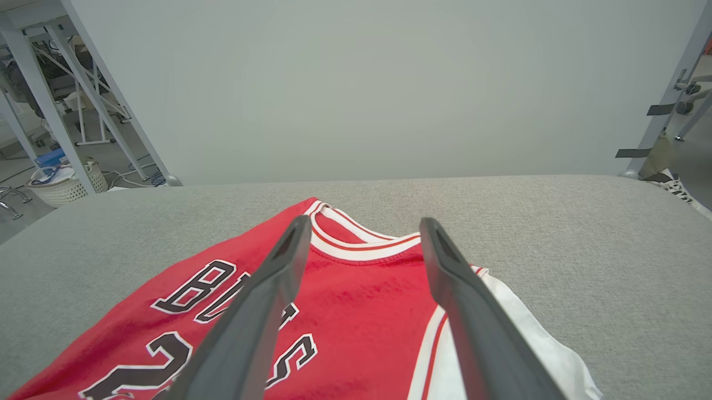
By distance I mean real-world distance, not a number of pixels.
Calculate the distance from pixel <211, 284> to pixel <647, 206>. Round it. about 51 cm
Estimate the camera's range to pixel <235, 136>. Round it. about 68 cm
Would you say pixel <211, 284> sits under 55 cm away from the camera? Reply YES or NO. YES
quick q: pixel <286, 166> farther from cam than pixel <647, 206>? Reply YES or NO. YES
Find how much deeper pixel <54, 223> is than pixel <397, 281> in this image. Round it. about 20 cm
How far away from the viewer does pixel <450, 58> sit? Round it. about 50 cm
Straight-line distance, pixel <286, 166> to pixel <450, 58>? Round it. about 45 cm
